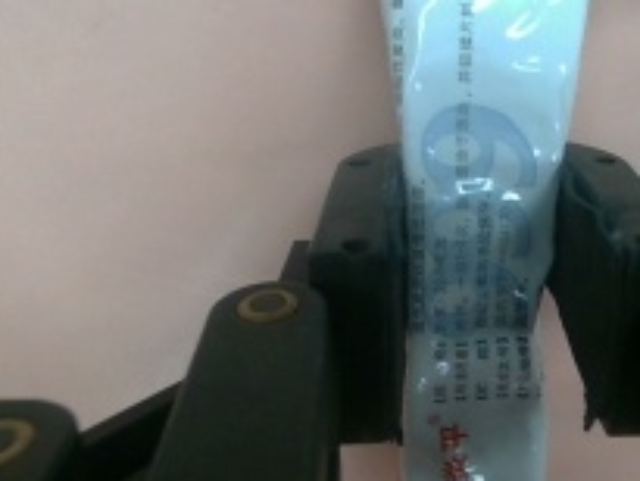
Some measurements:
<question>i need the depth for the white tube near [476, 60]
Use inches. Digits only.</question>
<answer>3.2</answer>
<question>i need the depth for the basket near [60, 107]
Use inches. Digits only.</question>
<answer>4.2</answer>
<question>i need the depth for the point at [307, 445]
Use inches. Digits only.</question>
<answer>2.3</answer>
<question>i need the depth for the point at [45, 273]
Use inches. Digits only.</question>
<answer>4.5</answer>
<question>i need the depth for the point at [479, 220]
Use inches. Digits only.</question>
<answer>3.5</answer>
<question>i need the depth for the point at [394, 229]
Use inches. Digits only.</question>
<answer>3.3</answer>
